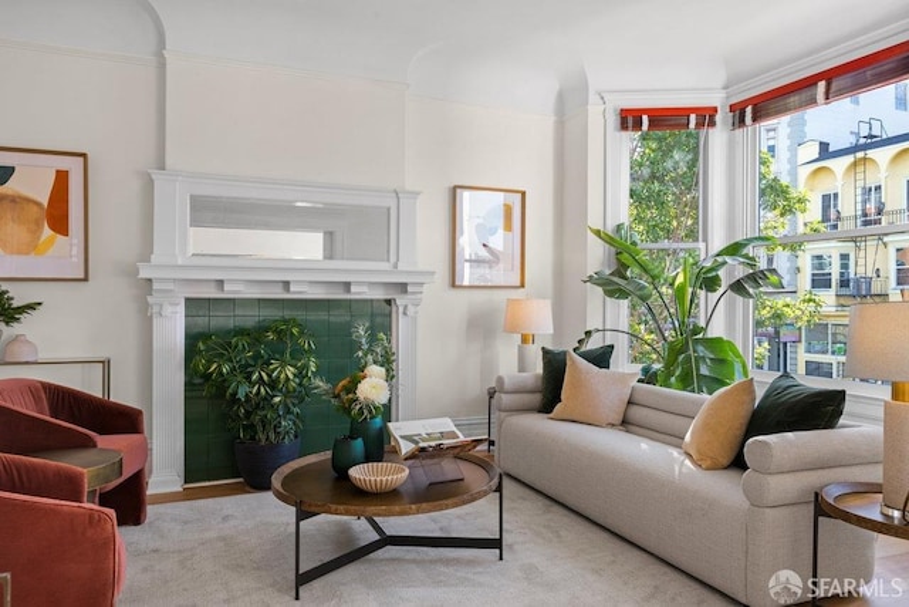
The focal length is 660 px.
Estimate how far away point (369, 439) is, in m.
2.959
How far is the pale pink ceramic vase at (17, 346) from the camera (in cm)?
377.1
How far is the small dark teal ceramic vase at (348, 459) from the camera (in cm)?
289.7
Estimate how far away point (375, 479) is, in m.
2.749
